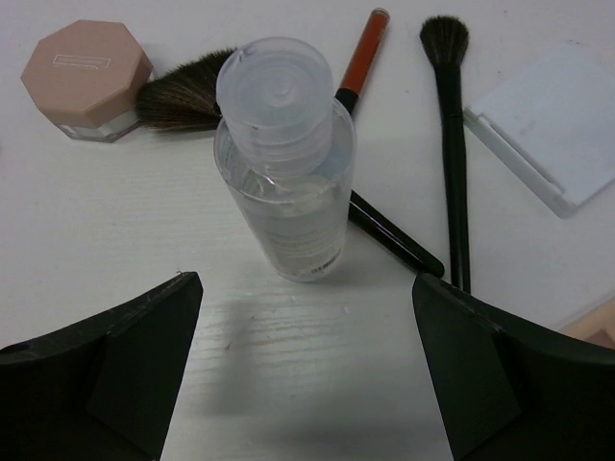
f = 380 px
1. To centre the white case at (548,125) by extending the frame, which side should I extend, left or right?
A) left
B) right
B
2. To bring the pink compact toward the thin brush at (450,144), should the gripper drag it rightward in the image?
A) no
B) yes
B
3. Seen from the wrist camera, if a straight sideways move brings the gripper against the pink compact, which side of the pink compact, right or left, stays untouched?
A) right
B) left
B
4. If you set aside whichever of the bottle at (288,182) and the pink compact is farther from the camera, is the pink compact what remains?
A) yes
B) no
B
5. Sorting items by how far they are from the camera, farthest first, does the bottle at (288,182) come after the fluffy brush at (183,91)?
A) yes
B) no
A
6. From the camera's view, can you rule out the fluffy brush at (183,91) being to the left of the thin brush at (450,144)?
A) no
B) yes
A
